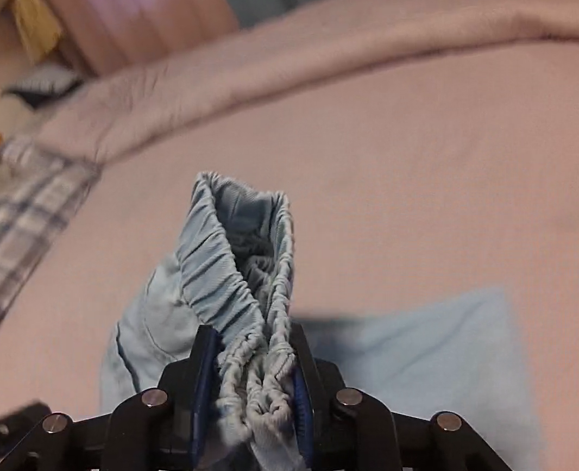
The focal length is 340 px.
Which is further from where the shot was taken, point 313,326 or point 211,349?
point 313,326

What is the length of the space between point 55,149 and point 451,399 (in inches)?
36.57

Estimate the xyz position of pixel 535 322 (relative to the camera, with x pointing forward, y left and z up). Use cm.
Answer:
(14.5, -13.8, -4.6)

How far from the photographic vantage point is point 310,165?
0.342 meters

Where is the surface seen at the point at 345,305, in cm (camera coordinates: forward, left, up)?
(20.5, -3.6, -4.3)

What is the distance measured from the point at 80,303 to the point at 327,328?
301mm

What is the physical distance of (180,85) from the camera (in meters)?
0.761

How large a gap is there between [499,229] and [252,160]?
11.52 inches

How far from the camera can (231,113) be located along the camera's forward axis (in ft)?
1.902

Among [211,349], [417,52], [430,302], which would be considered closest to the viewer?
[211,349]

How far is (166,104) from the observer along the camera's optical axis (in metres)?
0.665

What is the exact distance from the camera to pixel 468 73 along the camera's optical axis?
36.8cm

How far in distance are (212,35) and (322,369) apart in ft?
4.246

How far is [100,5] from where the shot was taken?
89.5 cm

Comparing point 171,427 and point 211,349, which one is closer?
point 171,427

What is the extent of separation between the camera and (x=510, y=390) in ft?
0.404

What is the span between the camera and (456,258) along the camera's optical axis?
198mm

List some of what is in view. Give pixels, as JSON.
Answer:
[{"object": "gathered elastic waistband", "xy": [247, 289]}]
